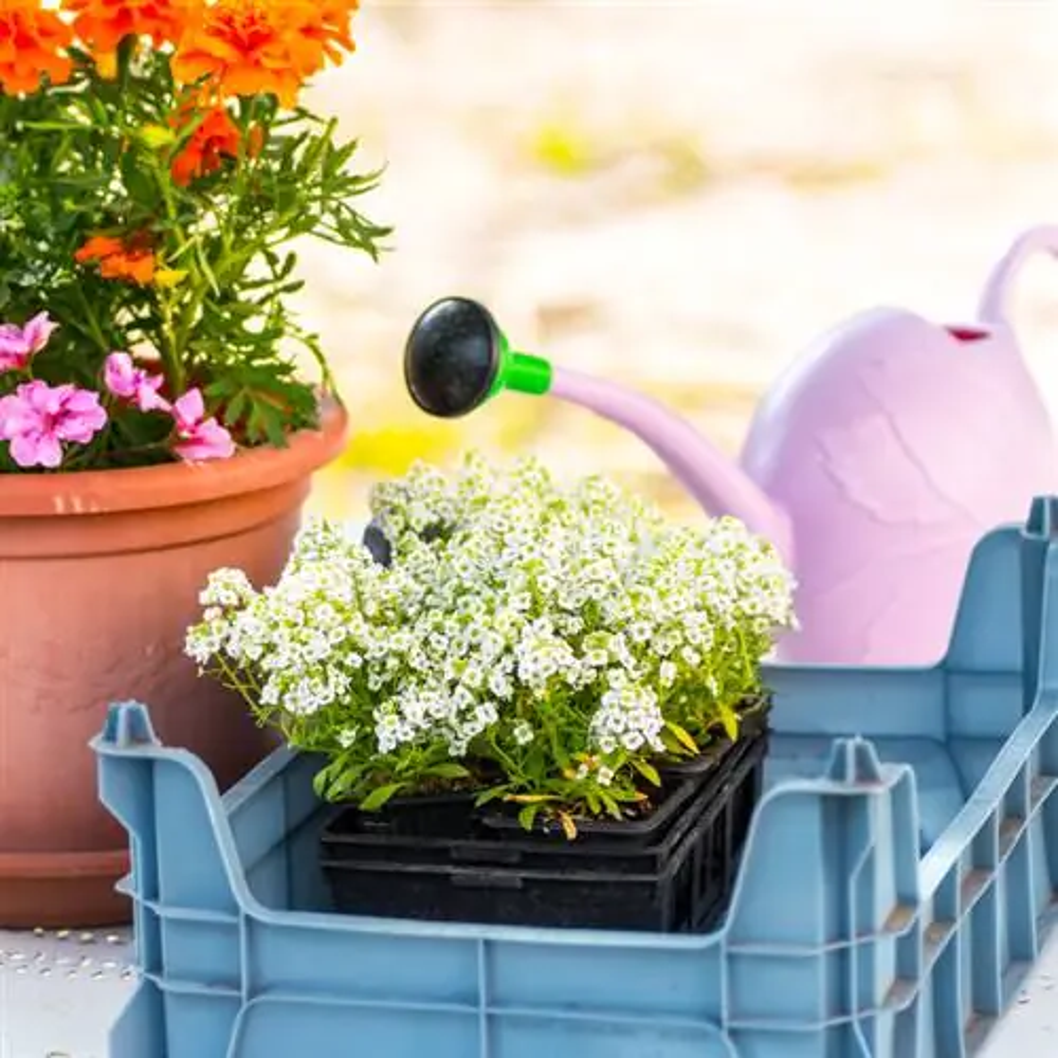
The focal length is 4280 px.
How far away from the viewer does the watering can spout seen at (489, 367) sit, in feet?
5.6 feet
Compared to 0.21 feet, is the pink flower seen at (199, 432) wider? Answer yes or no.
No
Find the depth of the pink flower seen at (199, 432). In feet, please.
5.6 feet
